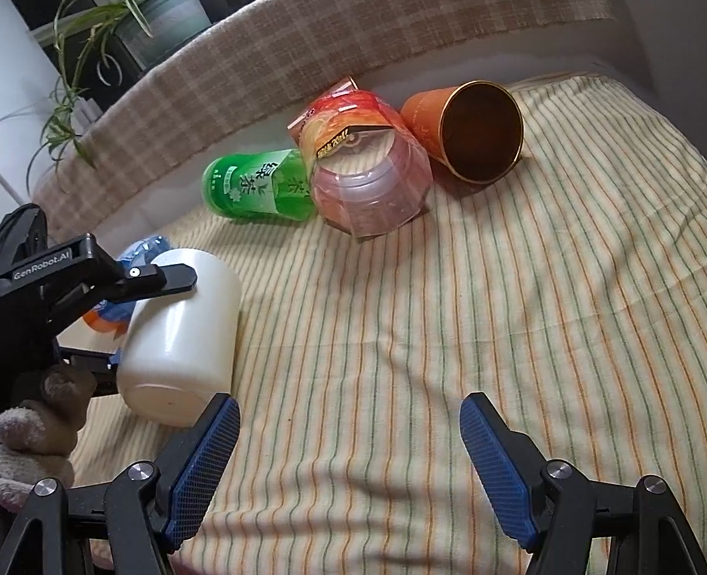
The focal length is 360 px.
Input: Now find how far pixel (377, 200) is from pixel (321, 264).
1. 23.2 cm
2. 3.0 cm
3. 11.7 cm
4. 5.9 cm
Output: 4
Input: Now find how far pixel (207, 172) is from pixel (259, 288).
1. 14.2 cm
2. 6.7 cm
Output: 1
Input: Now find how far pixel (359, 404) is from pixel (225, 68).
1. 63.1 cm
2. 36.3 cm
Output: 2
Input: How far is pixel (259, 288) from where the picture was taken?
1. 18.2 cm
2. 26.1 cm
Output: 2
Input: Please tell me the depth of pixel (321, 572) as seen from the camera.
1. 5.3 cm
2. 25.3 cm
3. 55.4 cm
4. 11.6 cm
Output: 4
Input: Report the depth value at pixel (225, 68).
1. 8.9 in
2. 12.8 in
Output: 2
